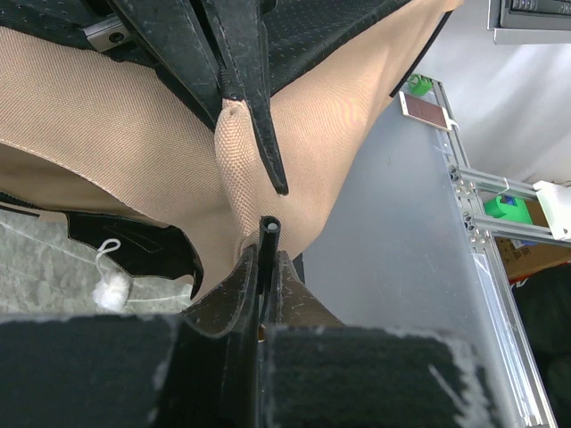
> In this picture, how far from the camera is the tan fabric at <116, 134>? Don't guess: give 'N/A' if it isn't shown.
The camera is 14.5cm from the tan fabric at <116, 134>.
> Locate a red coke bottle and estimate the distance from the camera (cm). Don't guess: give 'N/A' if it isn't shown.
N/A
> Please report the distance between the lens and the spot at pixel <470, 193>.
That's 77.9cm.
